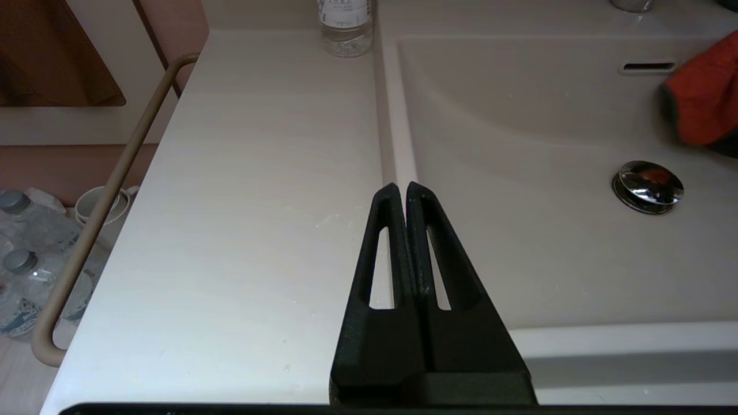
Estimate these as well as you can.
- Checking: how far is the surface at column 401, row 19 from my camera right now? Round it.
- 42 cm
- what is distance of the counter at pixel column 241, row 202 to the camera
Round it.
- 32 cm
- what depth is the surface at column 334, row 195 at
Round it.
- 33 cm
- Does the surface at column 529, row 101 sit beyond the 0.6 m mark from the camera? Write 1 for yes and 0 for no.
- 0
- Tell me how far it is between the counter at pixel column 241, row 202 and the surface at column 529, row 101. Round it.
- 34 cm
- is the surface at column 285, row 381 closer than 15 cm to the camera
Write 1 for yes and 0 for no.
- 0
